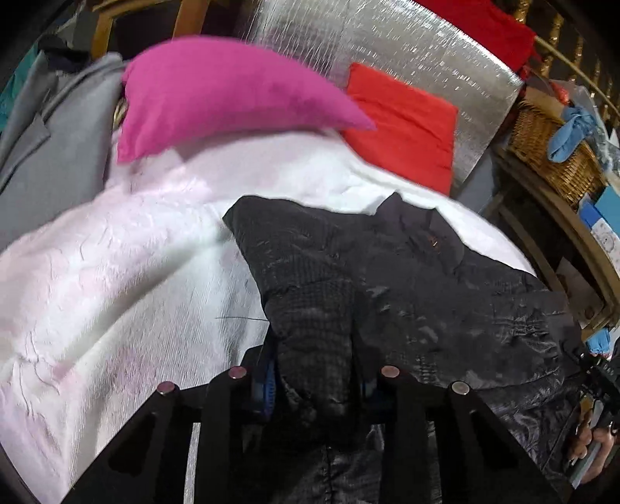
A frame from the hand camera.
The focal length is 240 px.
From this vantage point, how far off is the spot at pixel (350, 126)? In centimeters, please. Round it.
35 cm
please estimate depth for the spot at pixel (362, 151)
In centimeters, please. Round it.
55 cm
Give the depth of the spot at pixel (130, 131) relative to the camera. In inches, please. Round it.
7 in
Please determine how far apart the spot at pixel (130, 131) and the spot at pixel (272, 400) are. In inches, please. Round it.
11 in
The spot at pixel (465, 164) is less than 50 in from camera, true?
Yes
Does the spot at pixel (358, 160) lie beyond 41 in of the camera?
No
